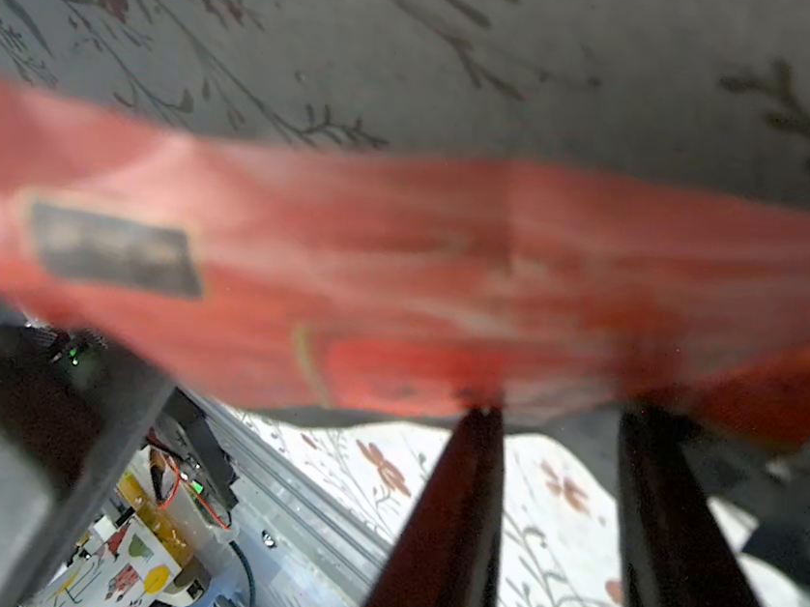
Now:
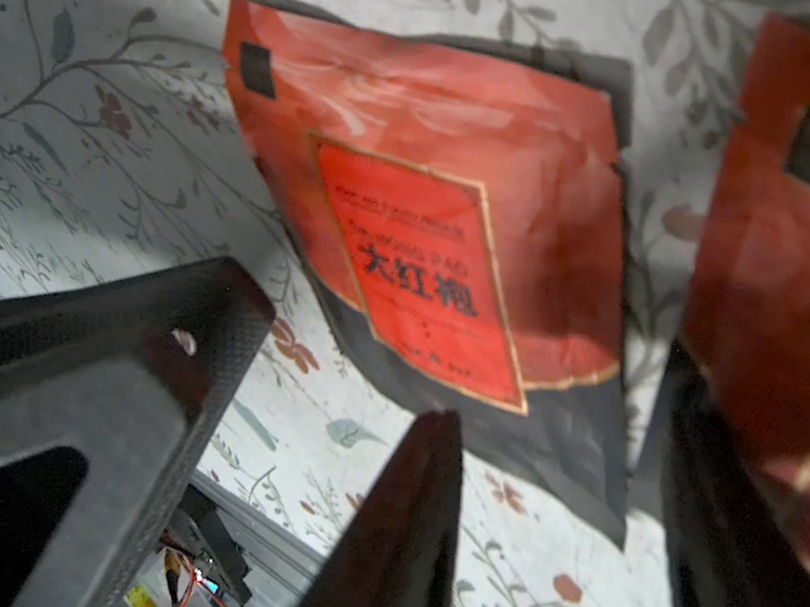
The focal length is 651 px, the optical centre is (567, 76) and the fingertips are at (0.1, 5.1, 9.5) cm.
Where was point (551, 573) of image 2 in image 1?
[605, 576]
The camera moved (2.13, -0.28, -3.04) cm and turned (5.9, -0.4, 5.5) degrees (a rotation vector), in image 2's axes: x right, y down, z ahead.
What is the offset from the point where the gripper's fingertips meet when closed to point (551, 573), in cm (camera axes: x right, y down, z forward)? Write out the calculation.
Match in image 1: (605, 576)
Lens distortion: small
Corrected for the turn = (605, 576) rotated by (-5.9, 0.4, -5.5) degrees = (669, 686)
Parallax in x = 669 - 551 = 118 px
Pixels from centre = 669 - 567 = 102 px
Depth = (focal length · move right - pixels from centre · move ahead) / parallax = (651 · 2.13 - 102 · (-3.04)) / 118 = (1386.63 - (-310.08)) / 118 = 1696.71 / 118 = 14.4 cm
Right of the camera ≈ -0.3 cm
Down from the camera ≈ 10.3 cm
From the fingertips = (right, down, depth) - fingertips = (-0.3, 10.3, 14.4) - (0.1, 5.1, 9.5) = (-0.4, 5.2, 4.9) cm
Between the fingers? no
